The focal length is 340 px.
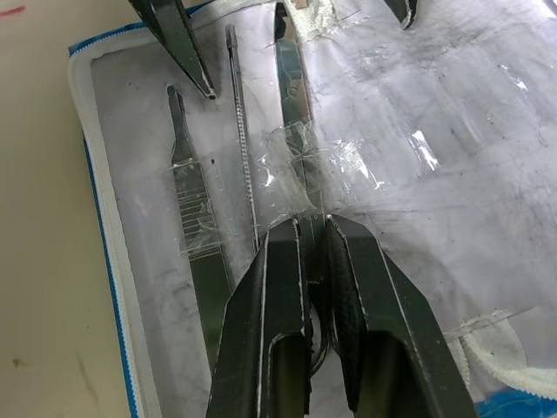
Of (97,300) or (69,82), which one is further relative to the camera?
(69,82)

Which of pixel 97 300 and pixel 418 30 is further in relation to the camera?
pixel 418 30

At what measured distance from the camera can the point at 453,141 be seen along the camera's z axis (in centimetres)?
11.4

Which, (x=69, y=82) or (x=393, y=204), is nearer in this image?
(x=393, y=204)

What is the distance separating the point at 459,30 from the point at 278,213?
10.1cm

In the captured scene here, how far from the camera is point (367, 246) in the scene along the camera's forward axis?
0.274 feet

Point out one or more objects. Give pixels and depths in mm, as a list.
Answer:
- flat handle (191,199): 112 mm
- bladed instrument (296,112): 119 mm

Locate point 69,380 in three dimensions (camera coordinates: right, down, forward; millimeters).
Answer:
(-63, 53, 101)

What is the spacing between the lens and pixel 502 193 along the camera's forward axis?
10.8 cm

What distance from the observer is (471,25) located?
0.423 feet

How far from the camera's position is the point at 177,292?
0.10m

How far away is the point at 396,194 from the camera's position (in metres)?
0.11

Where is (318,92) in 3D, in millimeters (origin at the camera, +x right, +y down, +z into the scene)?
(14, -41, 122)

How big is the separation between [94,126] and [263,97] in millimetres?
64

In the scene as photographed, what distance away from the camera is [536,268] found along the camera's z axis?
3.96 inches

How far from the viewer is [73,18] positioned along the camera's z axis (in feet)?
0.47

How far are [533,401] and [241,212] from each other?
98 mm
